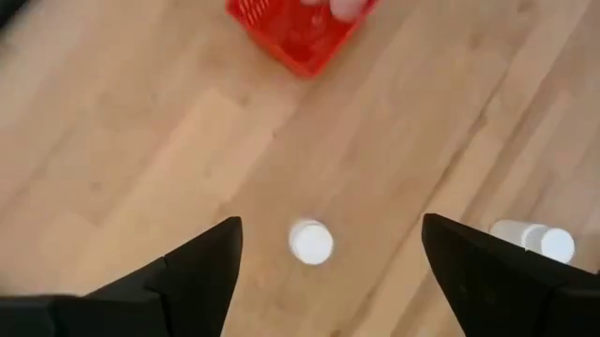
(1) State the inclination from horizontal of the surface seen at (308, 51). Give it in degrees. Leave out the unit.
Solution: 1
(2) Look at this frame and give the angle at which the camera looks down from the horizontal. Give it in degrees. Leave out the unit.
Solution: 83
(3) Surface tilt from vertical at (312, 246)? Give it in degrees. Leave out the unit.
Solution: 85
